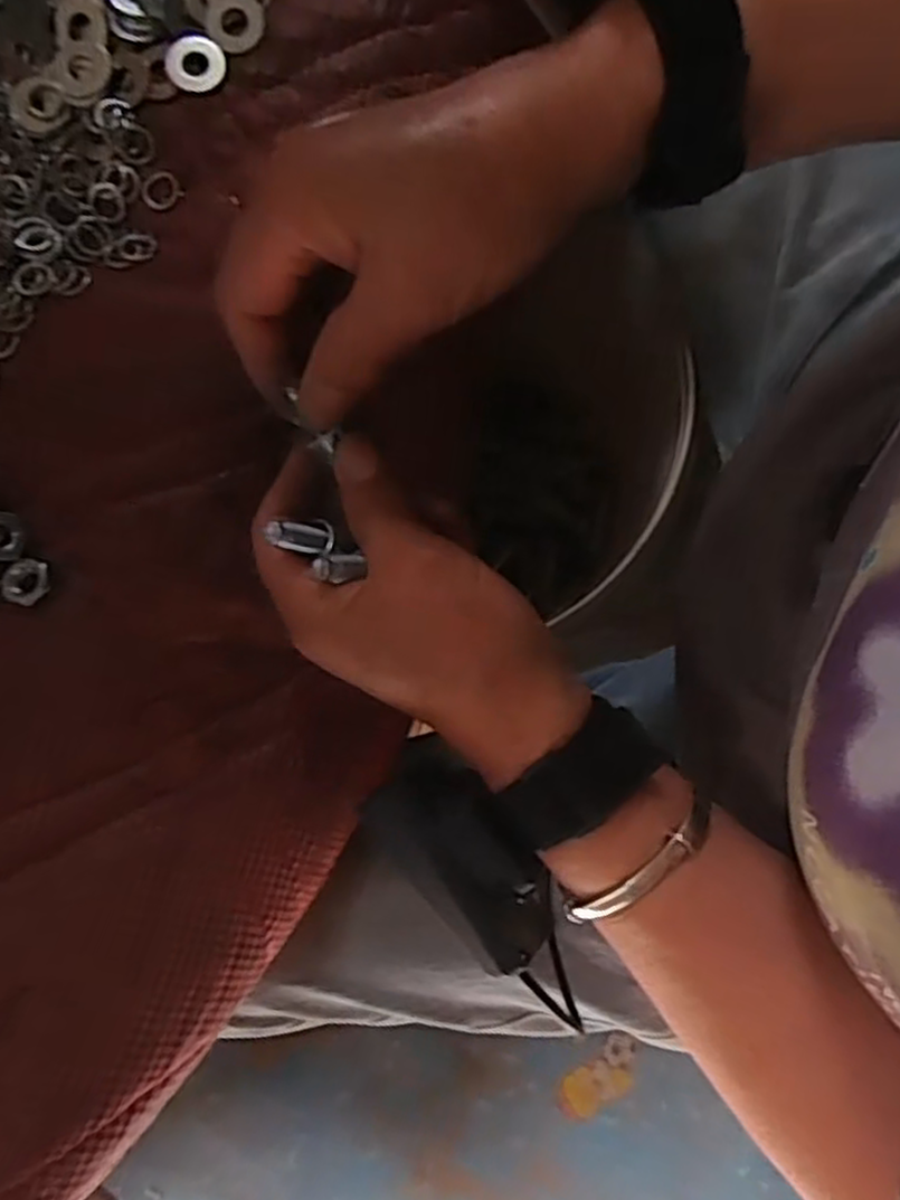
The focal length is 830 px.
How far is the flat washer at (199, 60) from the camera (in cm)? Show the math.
Endpoints: (164, 64), (227, 64)
Real size ≈ 2.3 cm
Apparent size = 227 - 164 = 63 px
Distance from the camera = focal length · real size / apparent size = 830 · 2.3 / 63 = 30.3 cm
